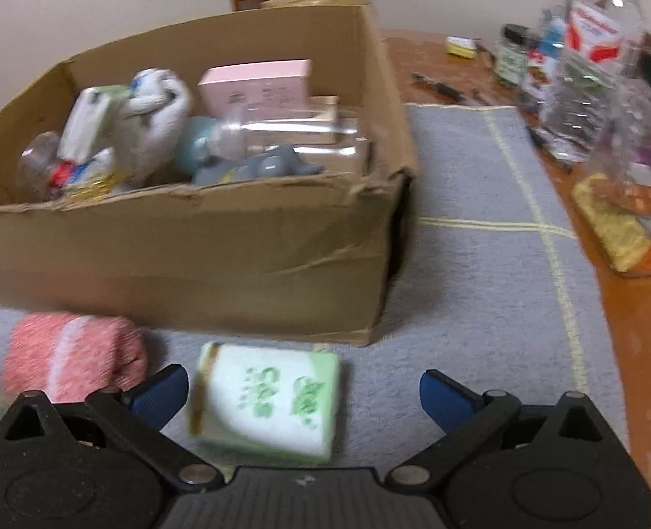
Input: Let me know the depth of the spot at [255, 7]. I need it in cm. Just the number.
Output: 87.3
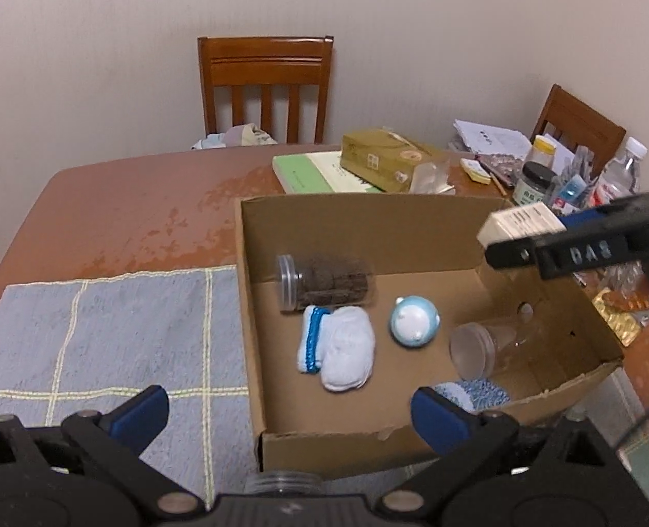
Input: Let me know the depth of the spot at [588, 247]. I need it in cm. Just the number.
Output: 15.1
